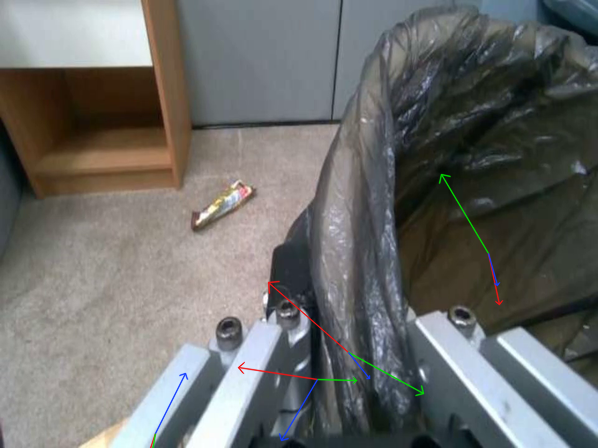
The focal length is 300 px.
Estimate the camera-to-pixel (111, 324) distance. about 62.8 cm
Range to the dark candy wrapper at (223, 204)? about 85.5 cm
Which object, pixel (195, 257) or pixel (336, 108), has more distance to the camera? pixel (336, 108)
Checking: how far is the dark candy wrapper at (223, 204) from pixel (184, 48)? about 46.9 cm
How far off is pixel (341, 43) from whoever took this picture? about 107.9 cm
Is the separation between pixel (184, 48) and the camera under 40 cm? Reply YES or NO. NO
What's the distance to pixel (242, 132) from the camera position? about 116.7 cm
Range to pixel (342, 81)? about 115.0 cm
